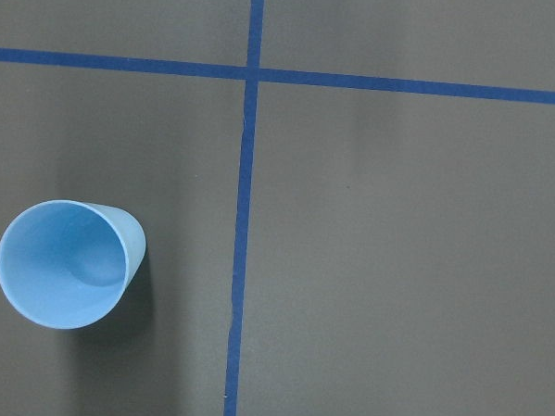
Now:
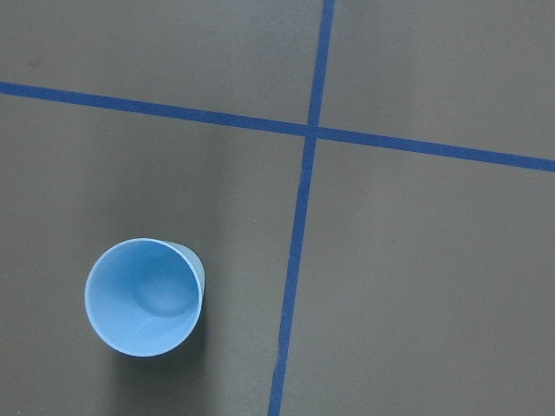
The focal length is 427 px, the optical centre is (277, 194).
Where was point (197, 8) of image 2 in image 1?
out of view
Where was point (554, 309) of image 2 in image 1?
[496, 144]
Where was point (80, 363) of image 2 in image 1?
hidden
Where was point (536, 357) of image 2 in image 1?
[483, 195]
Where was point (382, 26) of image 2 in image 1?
out of view
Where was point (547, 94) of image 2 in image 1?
out of view
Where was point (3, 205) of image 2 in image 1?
out of view
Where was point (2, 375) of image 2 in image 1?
out of view
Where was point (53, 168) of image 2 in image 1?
out of view
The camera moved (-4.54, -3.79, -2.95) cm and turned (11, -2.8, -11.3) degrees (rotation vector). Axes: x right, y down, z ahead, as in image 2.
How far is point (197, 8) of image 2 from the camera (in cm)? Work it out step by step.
In image 1: out of view, so can't triangulate
Estimated depth ≈ 40.4 cm
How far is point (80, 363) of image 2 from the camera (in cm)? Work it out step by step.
In image 1: hidden, so can't triangulate
Estimated depth ≈ 35.8 cm
